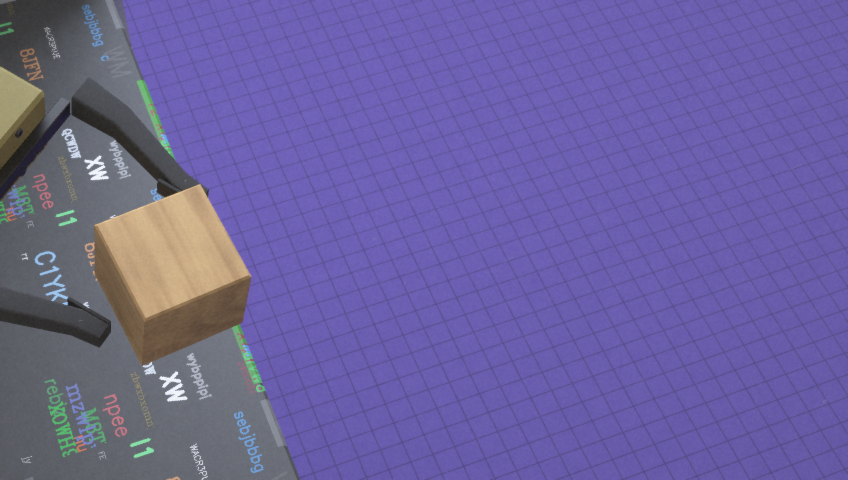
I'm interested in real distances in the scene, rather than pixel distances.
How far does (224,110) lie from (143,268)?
1.208 m

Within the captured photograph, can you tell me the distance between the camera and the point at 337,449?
5.401ft

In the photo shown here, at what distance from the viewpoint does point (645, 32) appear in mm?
2015

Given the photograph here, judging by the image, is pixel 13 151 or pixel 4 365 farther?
pixel 4 365

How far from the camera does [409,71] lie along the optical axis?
196.7 centimetres

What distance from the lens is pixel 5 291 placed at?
737 mm

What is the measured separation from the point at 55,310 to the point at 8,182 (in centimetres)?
7.8

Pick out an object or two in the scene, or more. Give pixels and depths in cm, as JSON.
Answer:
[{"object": "cube", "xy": [171, 274], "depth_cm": 73.5}]

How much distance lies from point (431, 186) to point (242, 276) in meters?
1.124

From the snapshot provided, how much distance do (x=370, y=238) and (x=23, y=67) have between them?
75.6 centimetres

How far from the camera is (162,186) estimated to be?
0.784 meters

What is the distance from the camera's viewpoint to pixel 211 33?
199.9 cm

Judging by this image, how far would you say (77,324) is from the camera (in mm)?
738

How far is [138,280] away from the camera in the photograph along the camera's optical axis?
730 millimetres

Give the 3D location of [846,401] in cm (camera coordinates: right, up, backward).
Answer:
(46.9, -17.9, -169.3)

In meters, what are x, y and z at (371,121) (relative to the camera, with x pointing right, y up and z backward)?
(-0.066, 0.149, -1.916)

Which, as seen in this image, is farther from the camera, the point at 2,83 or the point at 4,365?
the point at 4,365

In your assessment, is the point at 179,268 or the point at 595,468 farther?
the point at 595,468
